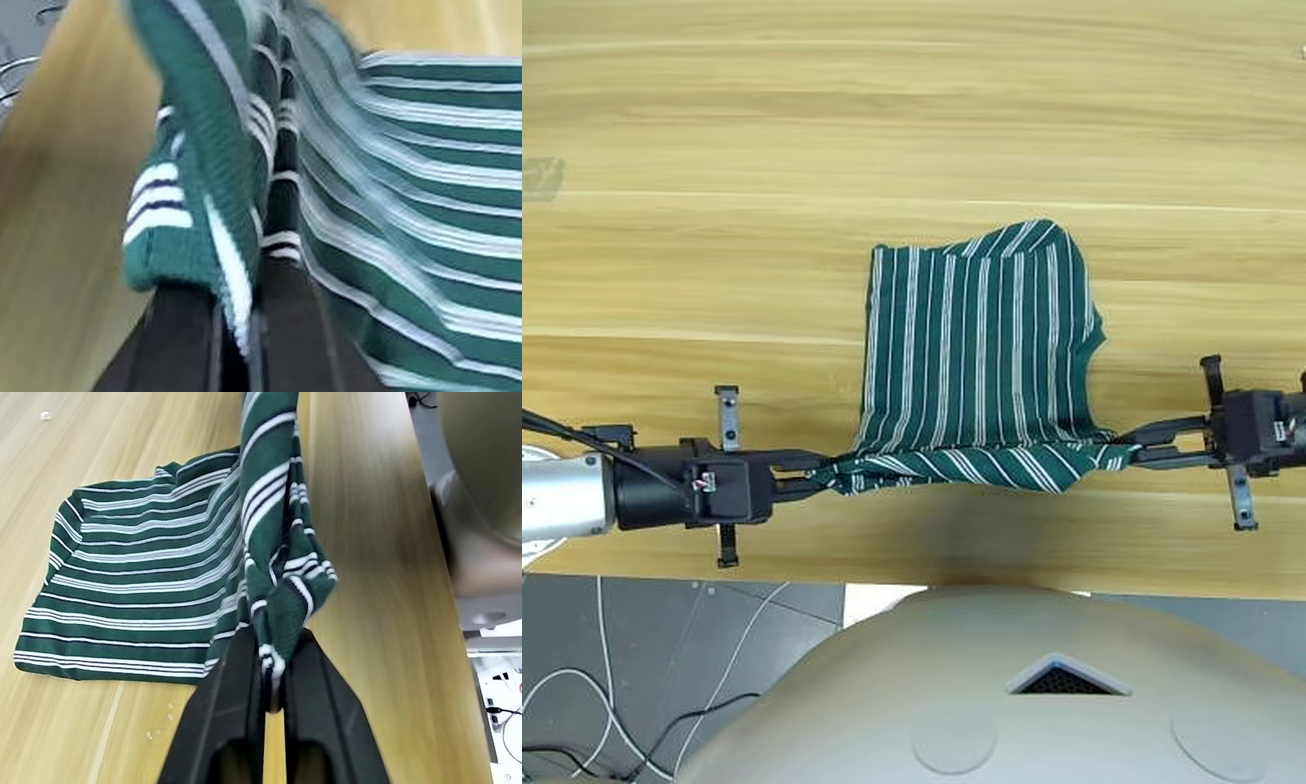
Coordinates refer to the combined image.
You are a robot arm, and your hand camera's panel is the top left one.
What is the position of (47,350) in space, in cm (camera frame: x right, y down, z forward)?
(-7.1, 5.1, 17.7)

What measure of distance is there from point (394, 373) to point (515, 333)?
0.148ft

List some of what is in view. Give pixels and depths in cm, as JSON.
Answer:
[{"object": "T-shirt", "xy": [206, 151], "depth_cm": 8.2}]

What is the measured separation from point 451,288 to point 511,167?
0.262 ft

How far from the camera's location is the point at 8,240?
0.203 m

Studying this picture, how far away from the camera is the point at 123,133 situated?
0.244 m

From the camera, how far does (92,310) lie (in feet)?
0.614

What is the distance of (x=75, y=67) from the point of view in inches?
10.64

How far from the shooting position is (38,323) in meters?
0.182

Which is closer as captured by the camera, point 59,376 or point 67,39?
point 59,376

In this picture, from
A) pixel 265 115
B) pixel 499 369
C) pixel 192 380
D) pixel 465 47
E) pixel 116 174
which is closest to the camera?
pixel 192 380

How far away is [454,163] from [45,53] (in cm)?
20.3

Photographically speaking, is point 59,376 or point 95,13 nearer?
point 59,376

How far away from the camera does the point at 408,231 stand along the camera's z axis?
0.641ft

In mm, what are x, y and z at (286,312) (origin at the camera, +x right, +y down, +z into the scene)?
(3, 15, 71)

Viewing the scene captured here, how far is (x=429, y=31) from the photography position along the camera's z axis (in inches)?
12.17

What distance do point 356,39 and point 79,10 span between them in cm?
15.3

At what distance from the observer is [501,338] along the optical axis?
0.558 feet
